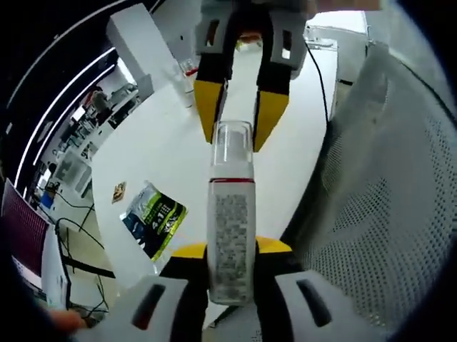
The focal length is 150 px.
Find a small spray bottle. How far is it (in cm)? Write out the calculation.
Location: (232, 185)
Endpoints: (208, 213), (255, 213)
Size in the image = 255 − 208 = 47 px
True size ≈ 2.6 cm
Distance = focal length × true size ÷ size in the image = 150 × 2.6 ÷ 47 = 8.3 cm
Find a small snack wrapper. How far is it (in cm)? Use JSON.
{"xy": [153, 217], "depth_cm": 25.0}
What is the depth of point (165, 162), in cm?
33.8
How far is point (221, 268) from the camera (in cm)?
7.2
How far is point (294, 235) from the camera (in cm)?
17.3
